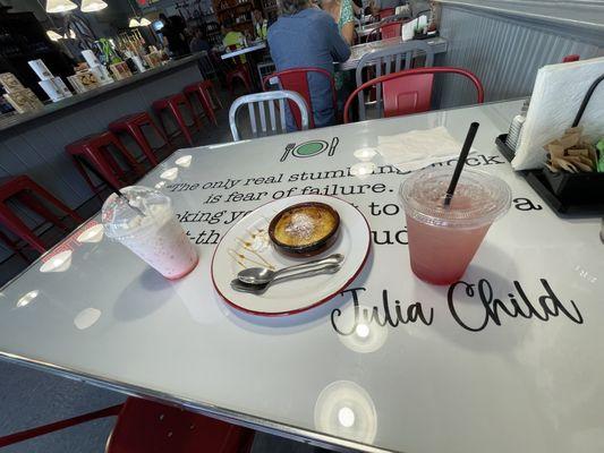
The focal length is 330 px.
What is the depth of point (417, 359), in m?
0.324
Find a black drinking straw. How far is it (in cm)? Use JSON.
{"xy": [460, 162], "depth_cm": 32.0}
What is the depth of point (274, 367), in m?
0.344
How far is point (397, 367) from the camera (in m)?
0.322
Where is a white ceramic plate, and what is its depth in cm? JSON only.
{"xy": [269, 255], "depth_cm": 45.9}
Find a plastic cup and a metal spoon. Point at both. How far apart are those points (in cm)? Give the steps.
Plastic cup: pixel (450, 222), depth ≈ 32.3 cm
Metal spoon: pixel (282, 279), depth ≈ 41.5 cm
Offset in the image plane ≈ 18.5 cm
Depth offset = 41.5 - 32.3 = 9.2 cm
Distance = √(offset in the image plane² + depth offset²) = √(18.5² + 9.2²) = 20.7 cm
